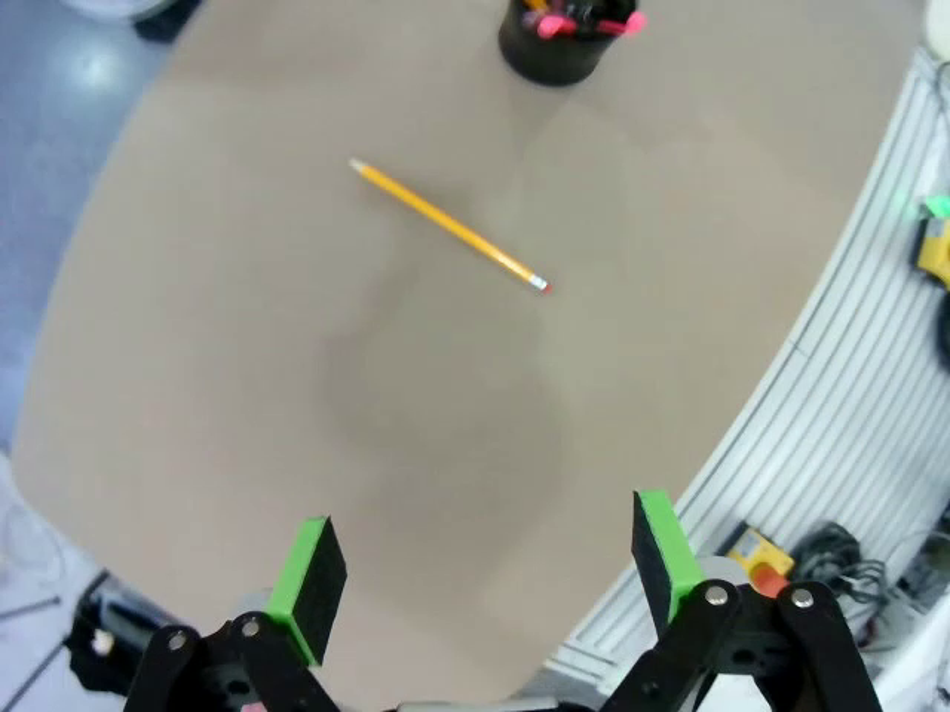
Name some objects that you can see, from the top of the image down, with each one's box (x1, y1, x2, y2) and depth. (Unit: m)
black pen cup: [499, 0, 616, 86], 0.328 m
pink pen: [597, 12, 647, 36], 0.272 m
pink pen: [537, 13, 577, 39], 0.268 m
yellow pencil: [349, 159, 551, 292], 0.388 m

